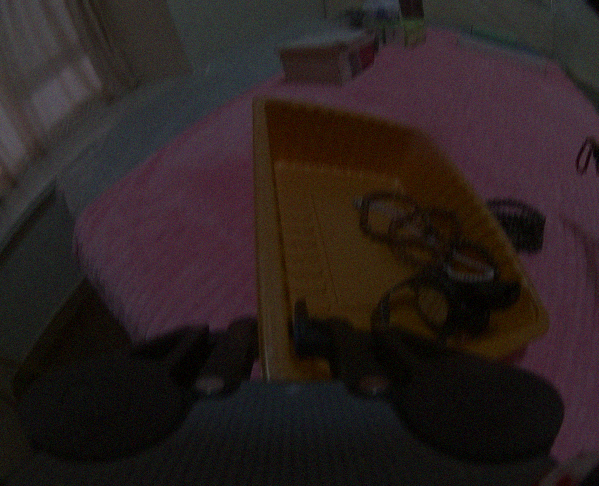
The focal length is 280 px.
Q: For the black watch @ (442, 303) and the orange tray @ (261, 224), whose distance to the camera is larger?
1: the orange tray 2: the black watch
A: 2
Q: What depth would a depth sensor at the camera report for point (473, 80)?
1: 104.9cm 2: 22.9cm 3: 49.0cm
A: 3
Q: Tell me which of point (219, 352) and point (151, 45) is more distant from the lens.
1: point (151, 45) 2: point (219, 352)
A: 1
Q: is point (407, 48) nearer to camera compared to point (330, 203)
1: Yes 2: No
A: 2
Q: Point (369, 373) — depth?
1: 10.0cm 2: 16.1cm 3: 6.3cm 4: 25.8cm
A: 3
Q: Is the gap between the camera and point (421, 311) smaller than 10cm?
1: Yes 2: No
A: 2
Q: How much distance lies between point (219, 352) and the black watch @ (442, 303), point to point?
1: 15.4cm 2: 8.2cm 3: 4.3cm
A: 1
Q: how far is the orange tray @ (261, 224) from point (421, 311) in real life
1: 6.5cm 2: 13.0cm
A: 2
